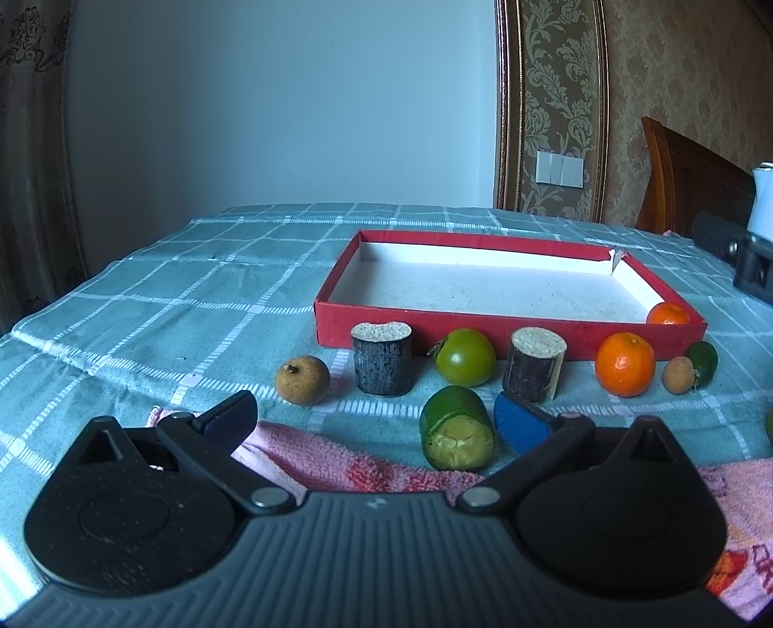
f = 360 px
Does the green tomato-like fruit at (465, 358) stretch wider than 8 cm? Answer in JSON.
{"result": false}
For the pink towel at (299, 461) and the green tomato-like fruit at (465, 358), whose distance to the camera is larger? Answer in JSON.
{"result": "green tomato-like fruit"}
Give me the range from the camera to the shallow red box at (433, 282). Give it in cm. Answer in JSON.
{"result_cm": 34.3}
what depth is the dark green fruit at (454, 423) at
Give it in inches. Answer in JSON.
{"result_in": 5.6}
